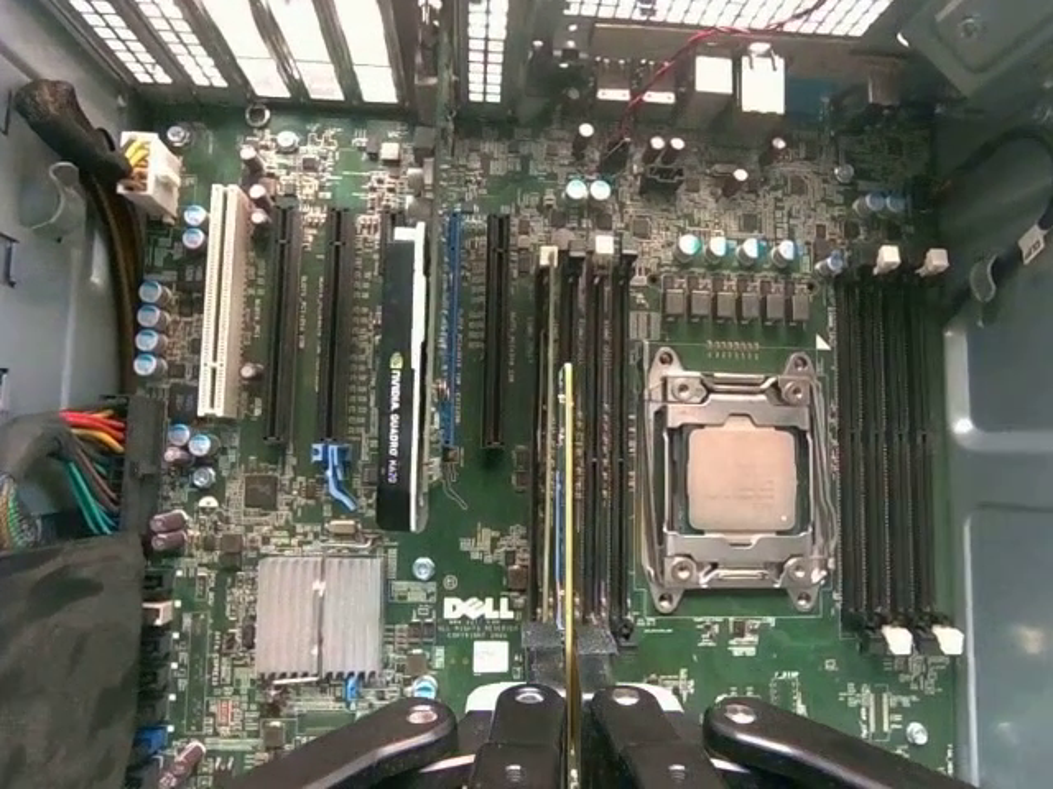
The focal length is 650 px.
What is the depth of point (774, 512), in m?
0.252
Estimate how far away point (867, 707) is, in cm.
25.5
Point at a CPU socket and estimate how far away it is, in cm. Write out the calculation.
Position in the image: (736, 480)
Endpoints: (735, 374), (738, 588)
Apparent span = sqrt((738 - 735)^2 + (588 - 374)^2) = 214 px
Actual span ≈ 8.3 cm
Distance = focal length * actual span / apparent span = 650 * 8.3 / 214 = 25.2 cm
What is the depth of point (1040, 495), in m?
0.224
